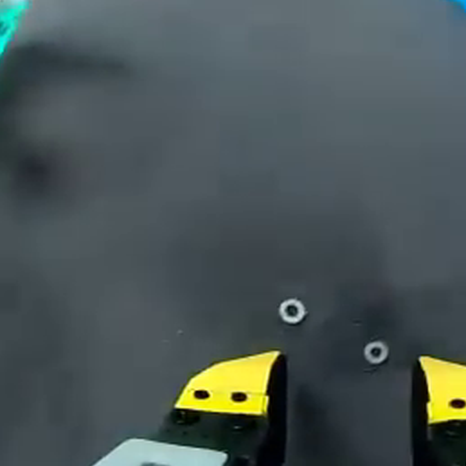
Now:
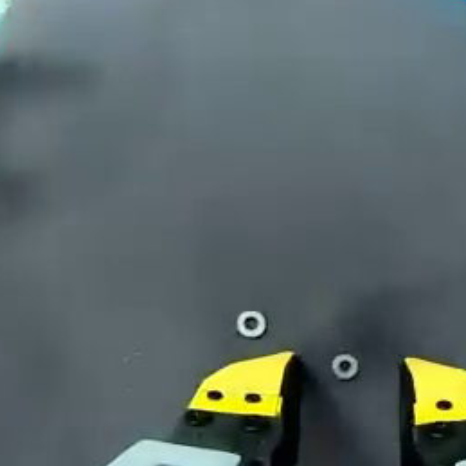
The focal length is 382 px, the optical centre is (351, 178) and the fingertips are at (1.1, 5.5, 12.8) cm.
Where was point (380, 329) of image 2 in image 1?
[397, 327]
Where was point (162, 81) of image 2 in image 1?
[197, 82]
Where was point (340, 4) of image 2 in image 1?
[371, 26]
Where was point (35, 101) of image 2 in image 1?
[62, 88]
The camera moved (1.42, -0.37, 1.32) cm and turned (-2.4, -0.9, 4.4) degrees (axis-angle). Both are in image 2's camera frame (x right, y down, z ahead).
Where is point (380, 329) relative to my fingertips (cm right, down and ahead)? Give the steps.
Same point in image 1: (397, 327)
Lens distortion: small
Corrected for the turn = (397, 327) rotated by (2.4, 0.9, -4.4) degrees = (413, 305)
Parallax in x = 413 - 380 = 33 px
Pixels from centre = 413 - 351 = 62 px
Depth = (focal length * move right - pixels from centre * move ahead) / parallax = (382 * 1.42 - 62 * 1.32) / 33 = (542.44 - 81.84) / 33 = 460.6 / 33 = 14.0 cm
Right of the camera: about 1.1 cm
Down from the camera: about 5.9 cm
From the fingertips = (right, down, depth) - fingertips = (1.1, 5.9, 14.0) - (1.1, 5.5, 12.8) = (0.0, 0.4, 1.2) cm
Between the fingers? maybe
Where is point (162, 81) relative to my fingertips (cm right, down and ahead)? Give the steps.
Same point in image 1: (197, 82)
Lens distortion: too large to triangulate
Depth: about 18.8 cm
Right of the camera: about -10.5 cm
Down from the camera: about -5.4 cm
From the fingertips = (right, down, depth) - fingertips = (-10.5, -5.4, 18.8) - (1.1, 5.5, 12.8) = (-11.6, -10.9, 6.0) cm
Between the fingers? no
